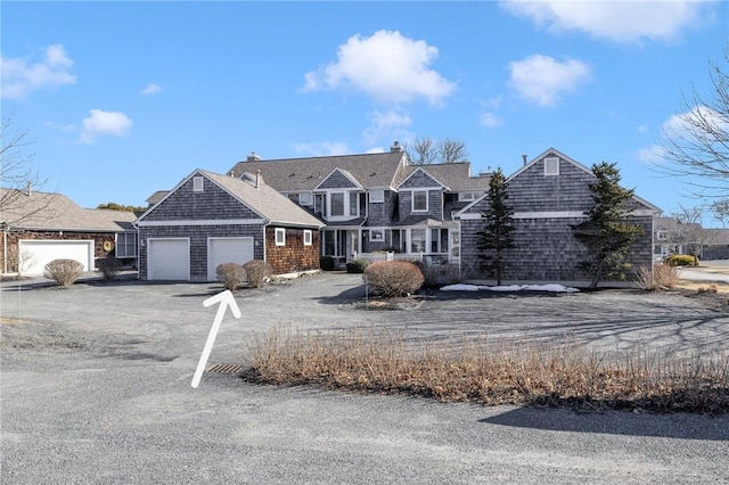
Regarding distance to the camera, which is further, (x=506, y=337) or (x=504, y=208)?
(x=504, y=208)

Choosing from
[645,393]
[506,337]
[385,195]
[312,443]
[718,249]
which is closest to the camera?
[312,443]

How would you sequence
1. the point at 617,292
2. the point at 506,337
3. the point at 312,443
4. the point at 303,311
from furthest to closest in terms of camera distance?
1. the point at 617,292
2. the point at 303,311
3. the point at 506,337
4. the point at 312,443

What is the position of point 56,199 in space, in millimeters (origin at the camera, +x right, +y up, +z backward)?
(-20395, 2827, -36000)

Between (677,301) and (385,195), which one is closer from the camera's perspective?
(677,301)

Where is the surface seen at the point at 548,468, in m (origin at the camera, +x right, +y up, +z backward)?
(1.57, -1.93, -4.64)

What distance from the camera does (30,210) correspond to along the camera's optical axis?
3088cm

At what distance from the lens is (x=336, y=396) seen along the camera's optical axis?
273 inches

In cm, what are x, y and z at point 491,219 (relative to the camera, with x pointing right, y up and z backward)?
(535, 98, -2289)

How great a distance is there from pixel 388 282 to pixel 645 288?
1036 centimetres

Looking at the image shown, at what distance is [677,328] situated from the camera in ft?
41.3

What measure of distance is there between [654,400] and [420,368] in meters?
2.90

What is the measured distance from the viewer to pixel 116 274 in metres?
30.7

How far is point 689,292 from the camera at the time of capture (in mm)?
20281

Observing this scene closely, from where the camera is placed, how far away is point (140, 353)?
10.5 m

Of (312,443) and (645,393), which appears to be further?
(645,393)

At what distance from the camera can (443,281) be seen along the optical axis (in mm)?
23656

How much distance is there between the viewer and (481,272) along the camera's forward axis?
2364 cm

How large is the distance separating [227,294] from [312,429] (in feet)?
7.94

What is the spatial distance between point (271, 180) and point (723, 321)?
103 ft

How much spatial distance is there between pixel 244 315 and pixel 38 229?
22.0m

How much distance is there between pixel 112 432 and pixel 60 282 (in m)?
22.4

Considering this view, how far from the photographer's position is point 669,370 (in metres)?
7.49
